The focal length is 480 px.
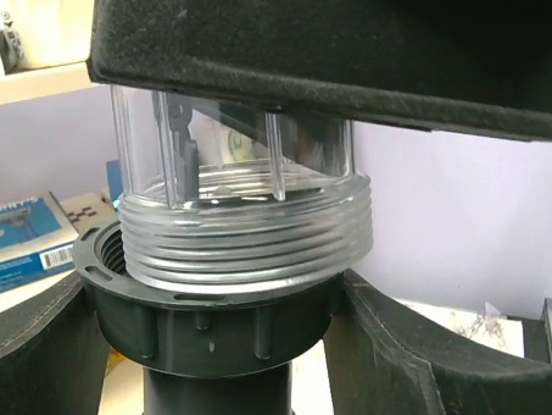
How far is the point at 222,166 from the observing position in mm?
94

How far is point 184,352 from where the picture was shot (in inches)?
3.84

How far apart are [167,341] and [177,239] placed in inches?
0.86

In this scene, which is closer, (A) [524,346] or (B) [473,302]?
(A) [524,346]

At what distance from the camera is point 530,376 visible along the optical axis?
0.04m

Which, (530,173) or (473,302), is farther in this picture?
(473,302)

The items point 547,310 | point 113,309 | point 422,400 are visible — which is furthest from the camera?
point 547,310

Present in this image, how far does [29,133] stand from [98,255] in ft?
2.33

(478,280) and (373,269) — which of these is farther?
(373,269)

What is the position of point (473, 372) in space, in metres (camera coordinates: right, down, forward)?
(0.026, 0.022, 0.064)

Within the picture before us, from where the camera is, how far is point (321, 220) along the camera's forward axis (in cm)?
10.2

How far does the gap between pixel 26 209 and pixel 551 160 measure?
0.70 meters

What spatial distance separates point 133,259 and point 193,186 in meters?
0.02

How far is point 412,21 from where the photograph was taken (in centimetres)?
7.9

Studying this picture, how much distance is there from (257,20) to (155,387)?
0.09 meters

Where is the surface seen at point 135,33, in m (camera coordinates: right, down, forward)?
(-0.020, -0.024, 0.066)

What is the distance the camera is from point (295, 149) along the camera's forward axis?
0.10m

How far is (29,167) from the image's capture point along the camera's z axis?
2.390 feet

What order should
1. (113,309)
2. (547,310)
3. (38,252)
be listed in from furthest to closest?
(547,310) > (38,252) > (113,309)

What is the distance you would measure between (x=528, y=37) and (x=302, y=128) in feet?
0.14

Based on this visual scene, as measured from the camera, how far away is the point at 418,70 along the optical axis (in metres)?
0.08

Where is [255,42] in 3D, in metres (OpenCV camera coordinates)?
(-0.003, -0.025, 0.071)

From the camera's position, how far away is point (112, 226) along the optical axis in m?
0.13
